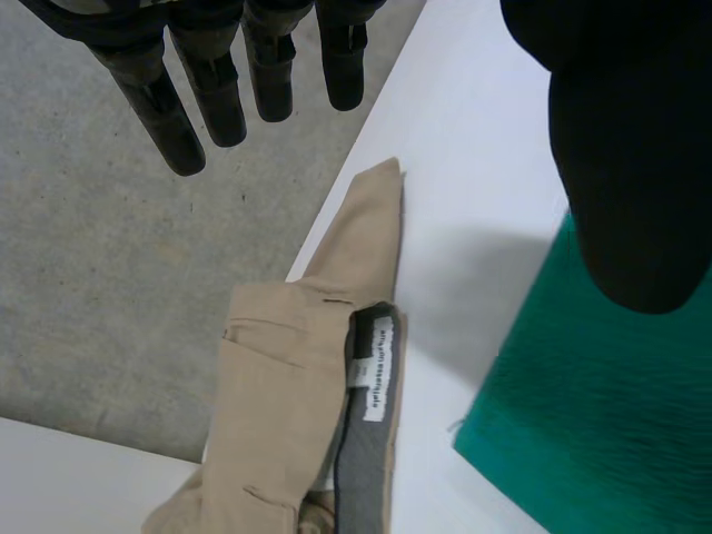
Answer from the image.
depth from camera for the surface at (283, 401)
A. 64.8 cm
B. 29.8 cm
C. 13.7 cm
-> B
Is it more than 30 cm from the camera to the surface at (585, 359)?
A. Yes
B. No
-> B
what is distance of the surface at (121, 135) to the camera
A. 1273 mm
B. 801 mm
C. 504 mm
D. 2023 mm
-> C
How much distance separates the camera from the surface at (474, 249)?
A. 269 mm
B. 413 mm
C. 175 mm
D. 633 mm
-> A
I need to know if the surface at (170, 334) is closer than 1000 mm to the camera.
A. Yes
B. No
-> A
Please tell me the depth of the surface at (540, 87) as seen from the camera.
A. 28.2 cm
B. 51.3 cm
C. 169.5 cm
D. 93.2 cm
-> A
